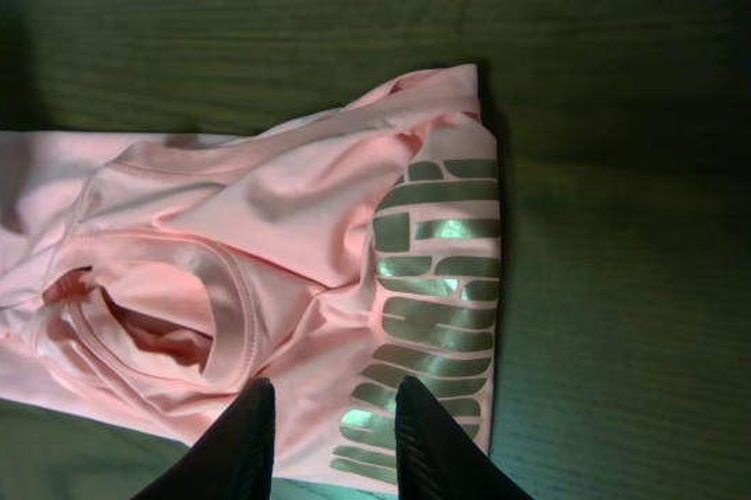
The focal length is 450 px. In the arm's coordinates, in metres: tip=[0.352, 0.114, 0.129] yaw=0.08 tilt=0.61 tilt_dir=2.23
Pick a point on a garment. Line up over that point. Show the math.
Garment: at (207, 261)
Going straight down, the gripper lands at: (426, 346)
Error right in the image ≈ -0.106 m
Error up in the image ≈ 0.038 m
Image right, in the arm's axes = (cos(yaw), sin(yaw)) = (cos(0.08), sin(0.08)) = (0.997, 0.080)
Image up, in the arm's axes = (-sin(yaw), cos(yaw)) = (-0.080, 0.997)
Move = error right · image right + error up · image up = -0.106 · (0.997, 0.080) + 0.038 · (-0.080, 0.997) = (-0.109, 0.029) m
New position = tip + move = (0.352, 0.114) + (-0.109, 0.029) = (0.243, 0.143) m
Length of the move = √((-0.109)² + 0.029²) = 0.113 m
Already lined up (within 0.02 m)? 0.113 ≥ 0.02, so no
